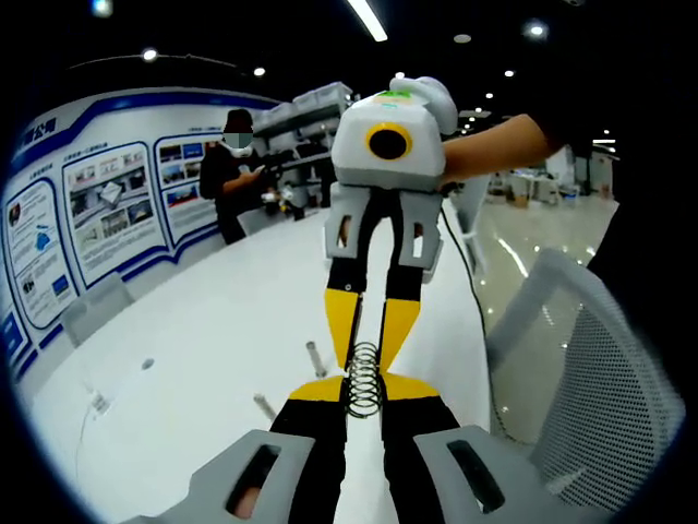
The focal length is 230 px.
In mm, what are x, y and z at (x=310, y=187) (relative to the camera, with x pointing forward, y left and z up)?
(2485, 515, 913)

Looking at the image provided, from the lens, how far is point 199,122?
1.720m

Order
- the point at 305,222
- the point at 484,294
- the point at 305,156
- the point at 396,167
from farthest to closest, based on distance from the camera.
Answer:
the point at 305,156
the point at 484,294
the point at 305,222
the point at 396,167

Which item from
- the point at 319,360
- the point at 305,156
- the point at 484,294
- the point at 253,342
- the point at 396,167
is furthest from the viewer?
the point at 305,156

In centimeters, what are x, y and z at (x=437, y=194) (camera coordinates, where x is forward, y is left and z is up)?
(15.5, -6.0, 5.3)

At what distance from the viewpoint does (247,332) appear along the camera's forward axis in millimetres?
408

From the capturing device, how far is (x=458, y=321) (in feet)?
1.144

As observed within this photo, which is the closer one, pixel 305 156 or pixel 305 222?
pixel 305 222

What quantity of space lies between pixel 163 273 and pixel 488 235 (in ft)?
12.562

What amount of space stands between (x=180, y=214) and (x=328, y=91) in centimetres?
193.8

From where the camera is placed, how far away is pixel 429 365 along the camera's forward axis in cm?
28.1

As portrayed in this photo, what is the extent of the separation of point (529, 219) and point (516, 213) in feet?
1.450

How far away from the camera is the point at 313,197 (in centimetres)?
242.8

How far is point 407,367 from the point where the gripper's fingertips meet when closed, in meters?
0.197

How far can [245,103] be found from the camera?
2.270 metres

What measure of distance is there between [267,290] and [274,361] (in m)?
0.272

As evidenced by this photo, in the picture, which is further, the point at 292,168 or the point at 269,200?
the point at 292,168

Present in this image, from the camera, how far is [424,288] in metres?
0.464

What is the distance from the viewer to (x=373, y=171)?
0.144 metres

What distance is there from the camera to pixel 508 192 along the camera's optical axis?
413.0 centimetres

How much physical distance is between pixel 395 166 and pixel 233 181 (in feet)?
4.801

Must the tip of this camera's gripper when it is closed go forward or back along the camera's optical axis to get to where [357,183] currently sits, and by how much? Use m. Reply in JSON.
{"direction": "forward", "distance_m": 0.045}

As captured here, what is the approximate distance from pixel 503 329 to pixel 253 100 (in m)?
3.602

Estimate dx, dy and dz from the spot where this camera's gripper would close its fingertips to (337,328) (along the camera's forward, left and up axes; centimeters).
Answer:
(1.5, 1.4, 2.4)

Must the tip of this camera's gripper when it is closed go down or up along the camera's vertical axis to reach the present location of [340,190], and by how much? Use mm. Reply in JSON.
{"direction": "up", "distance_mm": 115}

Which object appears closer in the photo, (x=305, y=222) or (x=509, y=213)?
(x=305, y=222)

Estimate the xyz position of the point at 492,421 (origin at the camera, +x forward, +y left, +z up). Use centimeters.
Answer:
(19.6, -16.5, -18.6)
